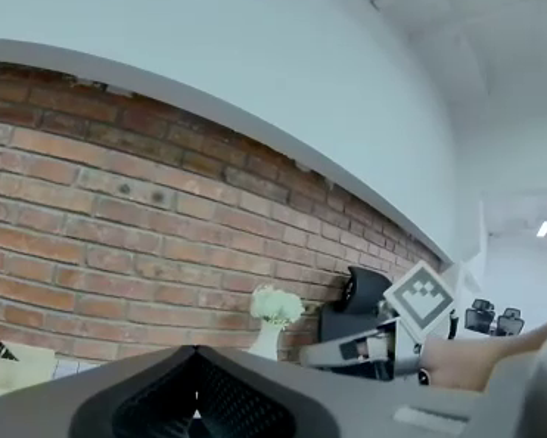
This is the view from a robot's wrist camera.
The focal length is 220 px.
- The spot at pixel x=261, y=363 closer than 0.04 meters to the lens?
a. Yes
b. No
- b
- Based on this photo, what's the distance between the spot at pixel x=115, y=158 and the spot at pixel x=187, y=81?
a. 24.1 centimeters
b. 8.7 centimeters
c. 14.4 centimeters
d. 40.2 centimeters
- a
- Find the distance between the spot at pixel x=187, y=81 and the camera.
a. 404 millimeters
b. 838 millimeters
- a
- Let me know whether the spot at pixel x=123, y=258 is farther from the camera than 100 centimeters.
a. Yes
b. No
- b
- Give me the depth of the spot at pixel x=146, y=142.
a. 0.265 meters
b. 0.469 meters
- b
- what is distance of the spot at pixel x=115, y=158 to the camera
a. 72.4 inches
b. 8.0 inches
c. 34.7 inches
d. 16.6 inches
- d
